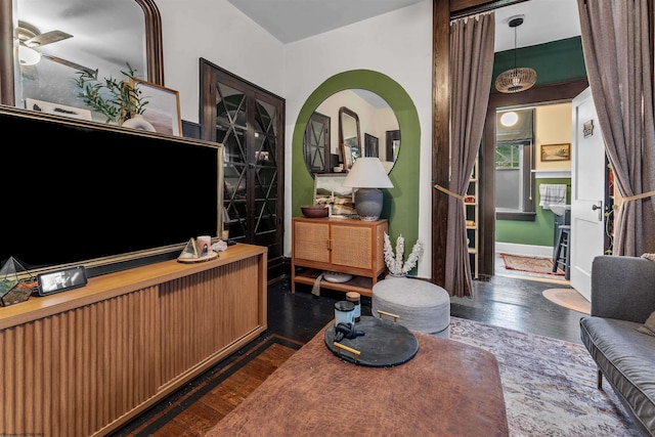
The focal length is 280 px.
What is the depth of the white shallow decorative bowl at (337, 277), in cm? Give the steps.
Opposite edges: (322, 276), (351, 278)
Actual span ≈ 31.5 cm
Apparent span = √((351 − 322)² + (278 − 276)²) = 29 px
Distance = focal length × actual span ÷ apparent span = 280 × 31.5 ÷ 29 = 304.1 cm
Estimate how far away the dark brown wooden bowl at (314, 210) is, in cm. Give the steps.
Opposite edges: (301, 212), (328, 210)
Actual span ≈ 30.6 cm
Apparent span = √((328 − 301)² + (212 − 210)²) = 27 px
Distance = focal length × actual span ÷ apparent span = 280 × 30.6 ÷ 27 = 317.3 cm
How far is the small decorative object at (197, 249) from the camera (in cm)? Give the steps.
Opposite edges: (176, 260), (218, 254)
Actual span ≈ 28.0 cm
Apparent span = √((218 − 176)² + (260 − 254)²) = 42 px
Distance = focal length × actual span ÷ apparent span = 280 × 28.0 ÷ 42 = 186.7 cm
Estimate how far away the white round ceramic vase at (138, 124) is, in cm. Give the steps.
Opposite edges: (121, 124), (156, 130)
Actual span ≈ 23.0 cm
Apparent span = √((156 − 121)² + (130 − 124)²) = 36 px
Distance = focal length × actual span ÷ apparent span = 280 × 23.0 ÷ 36 = 178.9 cm
